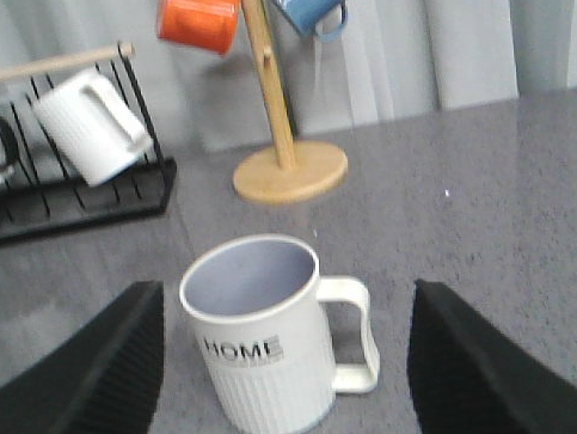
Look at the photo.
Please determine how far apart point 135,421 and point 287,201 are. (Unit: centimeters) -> 52.1 cm
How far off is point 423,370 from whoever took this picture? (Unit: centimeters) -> 10.2 cm
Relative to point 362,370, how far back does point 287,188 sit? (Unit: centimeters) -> 24.3 cm
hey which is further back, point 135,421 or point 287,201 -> Point 287,201
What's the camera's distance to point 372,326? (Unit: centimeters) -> 42.8 cm
